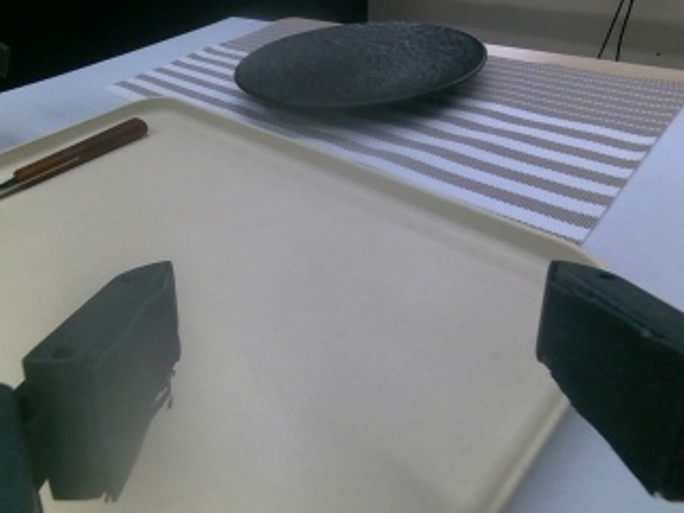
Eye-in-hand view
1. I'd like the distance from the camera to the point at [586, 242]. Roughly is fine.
About 22 centimetres from the camera.
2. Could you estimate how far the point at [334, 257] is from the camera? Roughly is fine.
The depth is 22 centimetres.
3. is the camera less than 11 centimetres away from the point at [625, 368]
Yes.
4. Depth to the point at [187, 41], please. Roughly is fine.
I'd say 56 centimetres.
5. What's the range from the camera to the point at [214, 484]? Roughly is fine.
14 centimetres.
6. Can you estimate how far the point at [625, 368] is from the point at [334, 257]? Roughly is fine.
The distance is about 16 centimetres.
